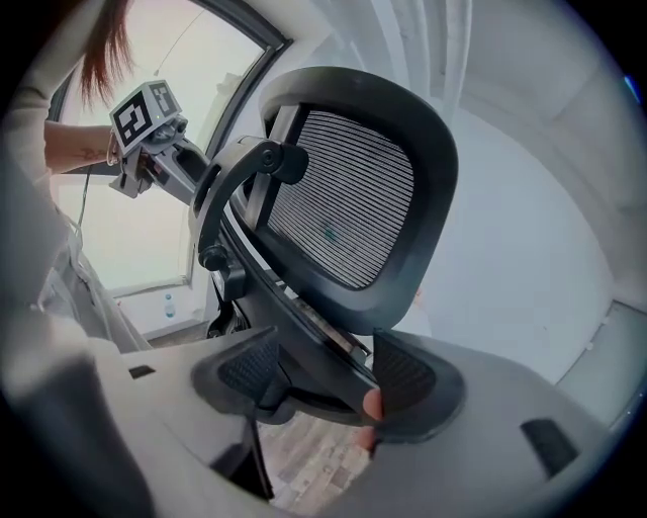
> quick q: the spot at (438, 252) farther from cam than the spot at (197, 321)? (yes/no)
Yes.
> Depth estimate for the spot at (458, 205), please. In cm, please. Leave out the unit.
91.8
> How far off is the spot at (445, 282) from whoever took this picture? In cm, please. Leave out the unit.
101.5
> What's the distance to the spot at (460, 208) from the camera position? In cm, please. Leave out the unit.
91.3
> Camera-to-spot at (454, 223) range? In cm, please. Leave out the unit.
94.8
